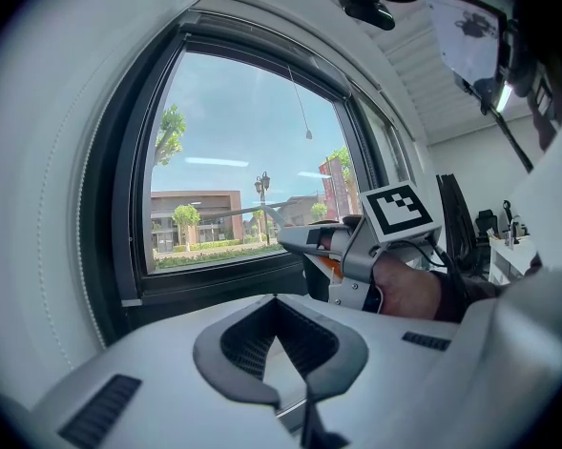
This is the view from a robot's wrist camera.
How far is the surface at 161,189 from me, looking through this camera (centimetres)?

25.4 centimetres.

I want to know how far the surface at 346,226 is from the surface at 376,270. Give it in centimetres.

5.4 centimetres.

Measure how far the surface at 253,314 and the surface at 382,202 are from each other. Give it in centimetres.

15.1 centimetres.

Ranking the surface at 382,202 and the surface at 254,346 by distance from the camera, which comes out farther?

The surface at 382,202.

